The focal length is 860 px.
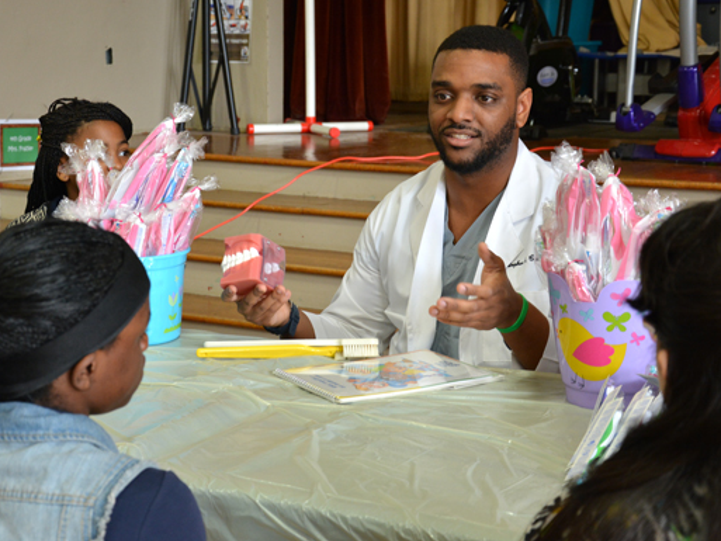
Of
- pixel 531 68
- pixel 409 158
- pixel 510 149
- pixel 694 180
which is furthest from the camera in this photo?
pixel 531 68

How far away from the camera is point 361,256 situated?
80.2 inches

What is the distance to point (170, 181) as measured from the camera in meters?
1.60

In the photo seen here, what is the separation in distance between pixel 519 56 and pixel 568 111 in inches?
112

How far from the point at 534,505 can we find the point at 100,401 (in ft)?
1.64

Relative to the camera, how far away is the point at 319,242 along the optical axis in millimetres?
3303

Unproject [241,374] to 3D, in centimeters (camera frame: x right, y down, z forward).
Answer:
(-20, 18, 145)

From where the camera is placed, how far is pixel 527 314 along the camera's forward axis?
1.55 meters

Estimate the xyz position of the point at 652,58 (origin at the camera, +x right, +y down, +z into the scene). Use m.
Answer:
(1.87, -1.36, 5.48)

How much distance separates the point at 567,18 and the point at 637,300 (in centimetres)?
436

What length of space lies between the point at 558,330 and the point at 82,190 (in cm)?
88

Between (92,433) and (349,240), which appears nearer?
(92,433)

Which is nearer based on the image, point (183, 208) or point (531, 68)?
point (183, 208)

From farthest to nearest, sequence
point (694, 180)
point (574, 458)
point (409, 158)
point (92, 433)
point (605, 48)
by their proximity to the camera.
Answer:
point (605, 48) > point (409, 158) > point (694, 180) > point (574, 458) > point (92, 433)

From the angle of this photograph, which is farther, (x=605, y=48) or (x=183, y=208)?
(x=605, y=48)

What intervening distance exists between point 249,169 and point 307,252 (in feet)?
2.04

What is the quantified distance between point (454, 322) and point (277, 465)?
0.44m

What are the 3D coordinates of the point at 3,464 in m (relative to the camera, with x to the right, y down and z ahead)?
(-0.33, 0.18, 0.79)

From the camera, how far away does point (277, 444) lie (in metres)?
1.16

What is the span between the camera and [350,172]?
348 centimetres

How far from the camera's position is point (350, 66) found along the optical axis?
527 cm

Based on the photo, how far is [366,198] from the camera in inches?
136

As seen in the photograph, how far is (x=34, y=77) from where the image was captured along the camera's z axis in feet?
12.5
